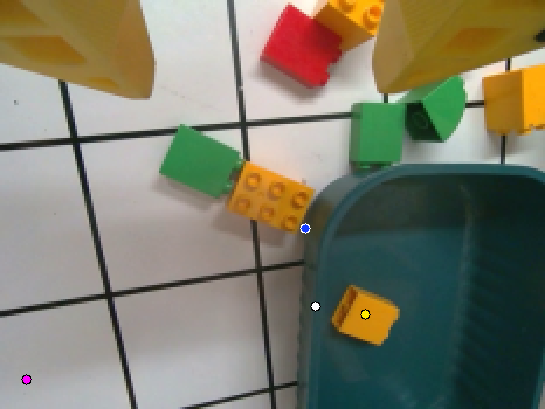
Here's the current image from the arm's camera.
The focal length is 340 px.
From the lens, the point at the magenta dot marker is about 0.218 meters away.
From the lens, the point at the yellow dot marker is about 0.241 meters away.
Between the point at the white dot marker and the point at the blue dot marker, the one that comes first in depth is the point at the white dot marker.
